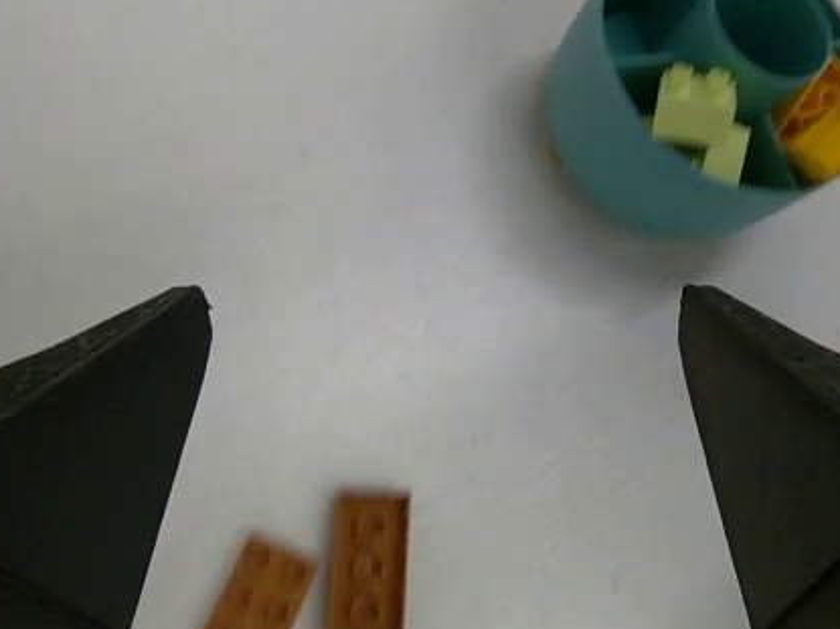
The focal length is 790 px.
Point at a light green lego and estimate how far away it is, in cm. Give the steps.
Location: (695, 100)
Edges: (657, 100), (733, 112)
Apparent size = sqrt((733 - 657)^2 + (112 - 100)^2) = 77 px
Real size: about 3.2 cm
Depth = focal length * real size / apparent size = 790 * 3.2 / 77 = 32.8 cm
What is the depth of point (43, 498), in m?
0.09
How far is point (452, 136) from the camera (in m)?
0.43
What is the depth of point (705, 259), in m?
0.44
